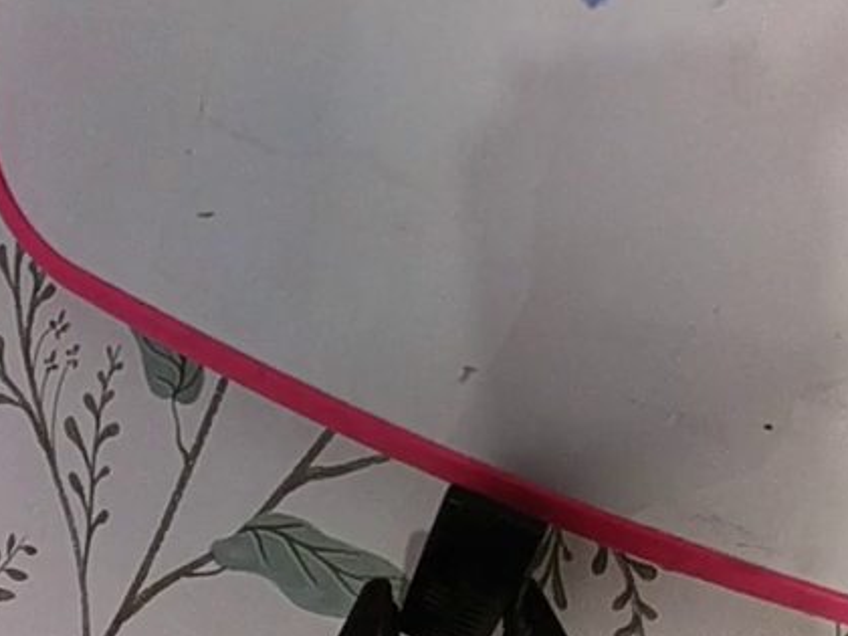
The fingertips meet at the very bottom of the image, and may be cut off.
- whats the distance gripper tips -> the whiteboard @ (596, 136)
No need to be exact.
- 7 centimeters
